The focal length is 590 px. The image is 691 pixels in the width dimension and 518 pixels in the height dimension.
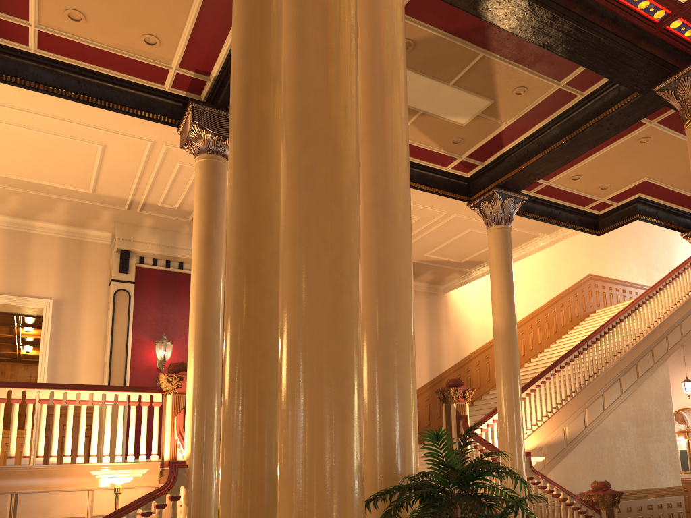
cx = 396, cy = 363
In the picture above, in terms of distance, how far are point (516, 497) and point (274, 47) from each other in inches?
113

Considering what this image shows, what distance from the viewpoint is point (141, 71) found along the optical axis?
6271 millimetres

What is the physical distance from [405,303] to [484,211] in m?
5.74

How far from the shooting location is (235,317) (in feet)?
10.1

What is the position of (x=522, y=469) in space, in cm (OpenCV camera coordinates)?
(182, 146, 806)

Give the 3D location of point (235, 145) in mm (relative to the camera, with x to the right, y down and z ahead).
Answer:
(-887, -1213, 3260)

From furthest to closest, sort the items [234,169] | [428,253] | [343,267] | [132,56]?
1. [428,253]
2. [132,56]
3. [234,169]
4. [343,267]

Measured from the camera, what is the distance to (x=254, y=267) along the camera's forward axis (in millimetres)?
3097

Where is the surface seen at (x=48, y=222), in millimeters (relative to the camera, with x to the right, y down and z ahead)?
(-5939, -2422, 10105)

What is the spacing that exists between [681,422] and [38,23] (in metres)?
17.6

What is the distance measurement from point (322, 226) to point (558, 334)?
1490cm

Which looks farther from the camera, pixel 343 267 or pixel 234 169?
pixel 234 169

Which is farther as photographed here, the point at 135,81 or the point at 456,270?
the point at 456,270

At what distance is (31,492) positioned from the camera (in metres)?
6.20

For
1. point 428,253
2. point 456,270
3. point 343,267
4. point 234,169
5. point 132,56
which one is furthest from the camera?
point 456,270

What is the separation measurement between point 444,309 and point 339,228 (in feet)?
39.9

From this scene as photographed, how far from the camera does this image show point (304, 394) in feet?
7.44

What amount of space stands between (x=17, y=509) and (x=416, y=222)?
748cm

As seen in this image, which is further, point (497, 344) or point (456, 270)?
point (456, 270)

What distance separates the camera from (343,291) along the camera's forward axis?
2376 mm

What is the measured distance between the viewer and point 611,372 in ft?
37.5

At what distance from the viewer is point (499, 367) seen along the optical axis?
27.4 ft

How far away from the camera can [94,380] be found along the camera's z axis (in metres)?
10.2
